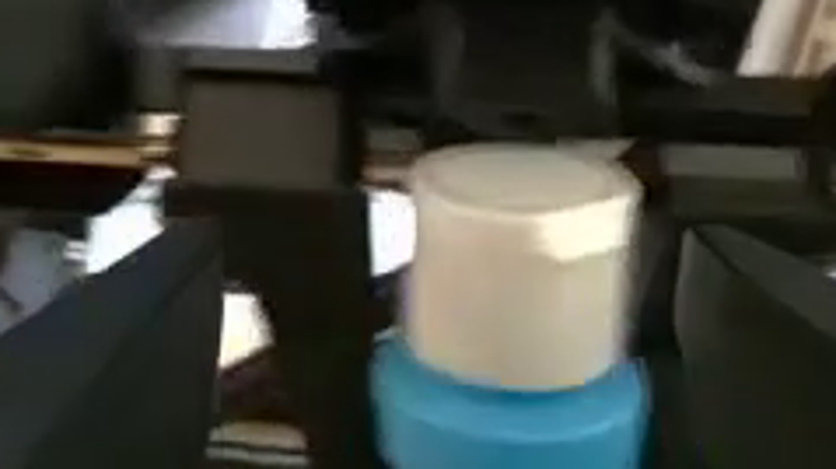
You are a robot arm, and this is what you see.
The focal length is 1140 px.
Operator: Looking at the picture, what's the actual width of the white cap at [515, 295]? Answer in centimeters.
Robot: 2.4
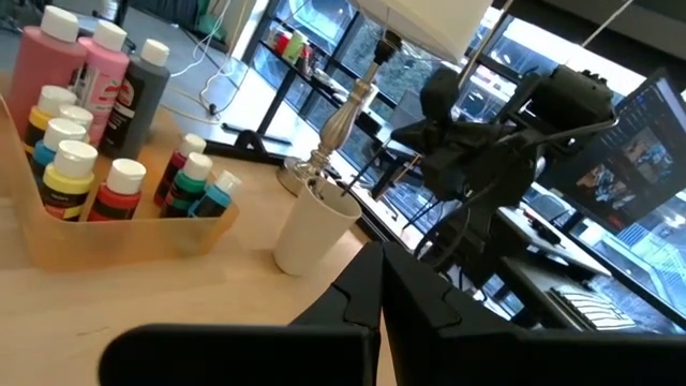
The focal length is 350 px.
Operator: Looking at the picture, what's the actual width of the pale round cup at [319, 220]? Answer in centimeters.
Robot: 7.0
